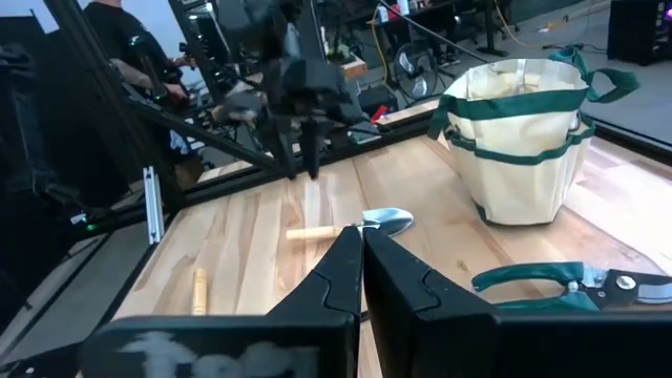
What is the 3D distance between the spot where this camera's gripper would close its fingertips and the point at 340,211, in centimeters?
41.2

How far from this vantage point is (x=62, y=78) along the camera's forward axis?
2.929 meters

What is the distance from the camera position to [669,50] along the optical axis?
259.1 cm

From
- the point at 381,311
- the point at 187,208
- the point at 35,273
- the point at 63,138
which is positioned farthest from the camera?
the point at 63,138

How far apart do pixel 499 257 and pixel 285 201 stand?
36.8 centimetres

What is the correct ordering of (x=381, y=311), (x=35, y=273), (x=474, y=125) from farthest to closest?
(x=35, y=273), (x=474, y=125), (x=381, y=311)

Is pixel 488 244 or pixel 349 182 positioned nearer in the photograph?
pixel 488 244

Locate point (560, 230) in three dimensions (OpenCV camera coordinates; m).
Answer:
(0.239, 0.047, 0.358)

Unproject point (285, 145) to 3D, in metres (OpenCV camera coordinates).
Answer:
(-0.059, -0.049, 0.407)

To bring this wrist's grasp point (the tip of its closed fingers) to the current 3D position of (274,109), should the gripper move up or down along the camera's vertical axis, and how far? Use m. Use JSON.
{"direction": "up", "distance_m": 0.109}

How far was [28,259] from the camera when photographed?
7.494ft

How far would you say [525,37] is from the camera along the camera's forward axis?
13.560 ft

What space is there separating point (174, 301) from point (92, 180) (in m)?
3.225

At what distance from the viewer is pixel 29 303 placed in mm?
2162

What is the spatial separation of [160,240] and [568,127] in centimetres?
63.0

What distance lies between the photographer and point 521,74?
1.446 ft

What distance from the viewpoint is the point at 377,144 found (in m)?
0.680

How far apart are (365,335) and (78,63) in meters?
0.633

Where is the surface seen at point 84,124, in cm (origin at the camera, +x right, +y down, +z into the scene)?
(-226.1, -56.1, 305.1)

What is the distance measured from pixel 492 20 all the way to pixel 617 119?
2706 millimetres

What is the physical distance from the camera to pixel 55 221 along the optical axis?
703mm

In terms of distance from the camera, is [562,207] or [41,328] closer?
[562,207]

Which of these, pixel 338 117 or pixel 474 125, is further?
pixel 338 117

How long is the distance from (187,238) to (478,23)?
471.4 cm

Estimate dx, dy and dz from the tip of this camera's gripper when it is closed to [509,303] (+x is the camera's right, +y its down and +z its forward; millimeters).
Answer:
(144, 85, 190)

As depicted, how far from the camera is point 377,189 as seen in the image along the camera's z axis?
545mm

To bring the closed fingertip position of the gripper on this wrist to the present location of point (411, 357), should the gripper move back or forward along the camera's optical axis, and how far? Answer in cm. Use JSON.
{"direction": "back", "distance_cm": 4.5}
